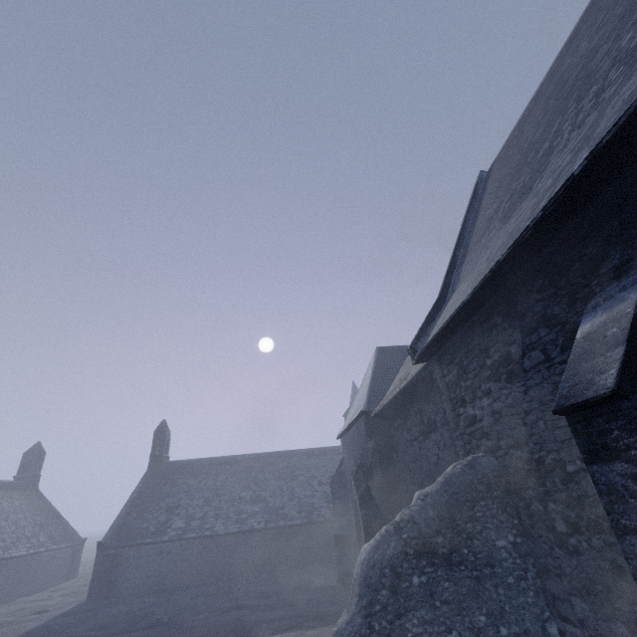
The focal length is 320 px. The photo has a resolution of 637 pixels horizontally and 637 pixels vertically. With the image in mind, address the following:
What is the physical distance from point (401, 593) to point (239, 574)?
80.1 ft

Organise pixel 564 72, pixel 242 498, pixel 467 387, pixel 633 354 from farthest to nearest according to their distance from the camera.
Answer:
pixel 242 498 > pixel 564 72 > pixel 467 387 > pixel 633 354

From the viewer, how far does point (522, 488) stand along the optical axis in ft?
15.7

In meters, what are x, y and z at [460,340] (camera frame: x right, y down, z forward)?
(2.79, 0.44, 6.26)

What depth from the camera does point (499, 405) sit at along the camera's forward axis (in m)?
5.22

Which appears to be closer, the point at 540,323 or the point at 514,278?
the point at 540,323

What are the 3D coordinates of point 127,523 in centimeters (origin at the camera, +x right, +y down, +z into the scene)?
(-1487, 1595, 2484)

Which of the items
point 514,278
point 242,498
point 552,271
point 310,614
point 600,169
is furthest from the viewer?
point 242,498

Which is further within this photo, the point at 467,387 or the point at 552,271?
the point at 467,387

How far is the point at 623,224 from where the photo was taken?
127 inches

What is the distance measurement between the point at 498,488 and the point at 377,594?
2.44 metres

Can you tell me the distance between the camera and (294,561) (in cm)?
2348

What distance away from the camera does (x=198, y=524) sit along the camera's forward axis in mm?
24656

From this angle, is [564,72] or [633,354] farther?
[564,72]

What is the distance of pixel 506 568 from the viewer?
4582 millimetres

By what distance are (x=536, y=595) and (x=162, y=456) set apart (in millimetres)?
33856

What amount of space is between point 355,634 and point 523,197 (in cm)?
729

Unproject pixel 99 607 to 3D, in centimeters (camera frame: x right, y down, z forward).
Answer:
(-1325, 1746, 1923)

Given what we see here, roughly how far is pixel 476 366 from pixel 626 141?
3795mm

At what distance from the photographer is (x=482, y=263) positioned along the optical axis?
590 cm

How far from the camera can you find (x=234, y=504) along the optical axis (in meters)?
26.5

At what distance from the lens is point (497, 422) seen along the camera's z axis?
5289mm

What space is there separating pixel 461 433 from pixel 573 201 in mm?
4585
